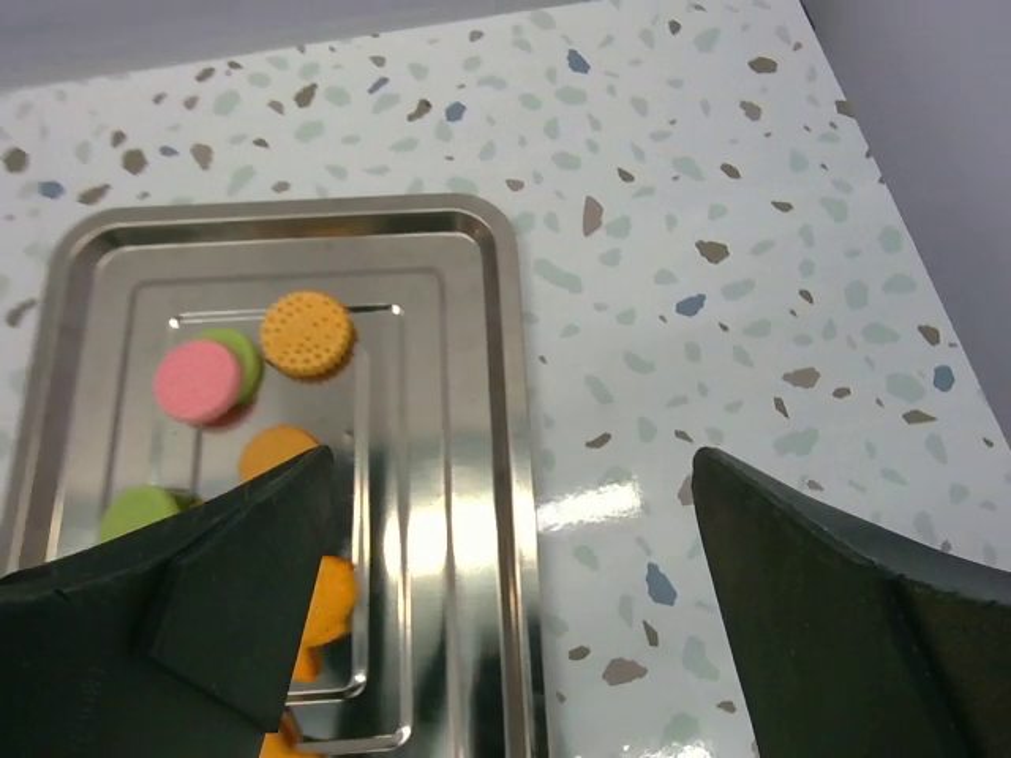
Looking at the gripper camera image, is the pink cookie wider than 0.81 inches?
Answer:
Yep
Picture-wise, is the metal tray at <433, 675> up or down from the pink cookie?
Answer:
Down
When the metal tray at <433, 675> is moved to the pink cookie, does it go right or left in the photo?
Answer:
Left
